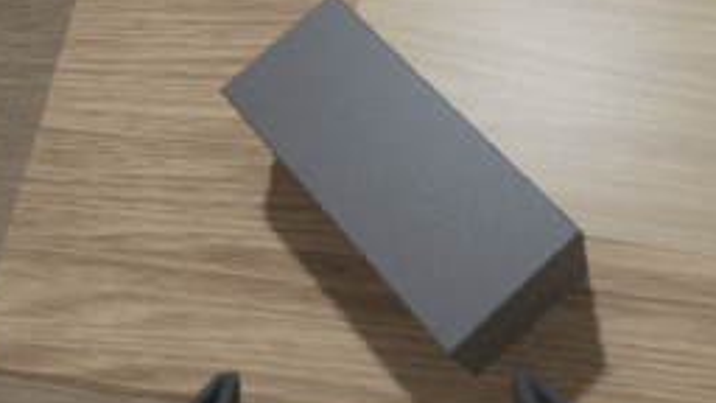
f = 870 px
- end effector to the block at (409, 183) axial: 0.086 m
